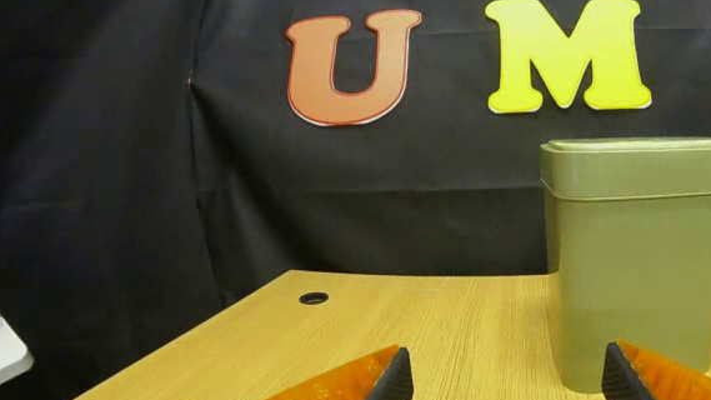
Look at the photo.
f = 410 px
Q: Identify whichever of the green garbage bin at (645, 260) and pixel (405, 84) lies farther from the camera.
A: pixel (405, 84)
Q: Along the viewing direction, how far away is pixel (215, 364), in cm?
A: approx. 46.2 cm
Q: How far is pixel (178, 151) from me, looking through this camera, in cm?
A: approx. 84.9 cm
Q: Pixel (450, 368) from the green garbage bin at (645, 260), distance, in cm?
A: approx. 25.8 cm
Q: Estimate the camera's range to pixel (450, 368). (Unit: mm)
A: approx. 407 mm
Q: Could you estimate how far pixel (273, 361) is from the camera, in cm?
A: approx. 46.6 cm
